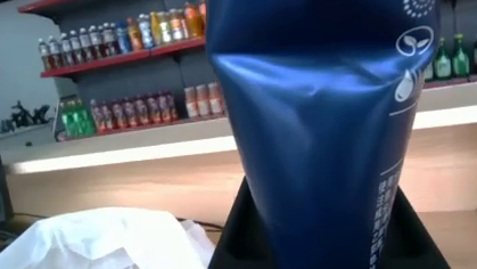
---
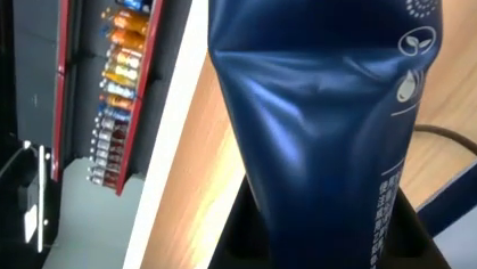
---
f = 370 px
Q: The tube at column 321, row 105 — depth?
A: ~2.1 inches.
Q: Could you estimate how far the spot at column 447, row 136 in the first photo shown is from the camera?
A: ~18.6 inches.
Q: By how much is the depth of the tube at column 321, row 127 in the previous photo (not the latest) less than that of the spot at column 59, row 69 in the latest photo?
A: 79.0 inches.
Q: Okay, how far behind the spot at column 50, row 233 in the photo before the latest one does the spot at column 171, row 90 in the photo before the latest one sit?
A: ~69.8 inches.
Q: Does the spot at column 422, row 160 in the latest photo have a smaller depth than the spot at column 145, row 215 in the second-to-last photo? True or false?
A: True.
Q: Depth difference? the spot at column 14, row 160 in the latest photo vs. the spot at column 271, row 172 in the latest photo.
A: ~188.8 inches.
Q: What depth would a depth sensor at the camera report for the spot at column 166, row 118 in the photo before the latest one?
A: ~82.1 inches.
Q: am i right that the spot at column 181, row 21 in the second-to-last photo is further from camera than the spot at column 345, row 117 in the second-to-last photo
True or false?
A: True.
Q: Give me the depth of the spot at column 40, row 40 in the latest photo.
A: ~81.8 inches.
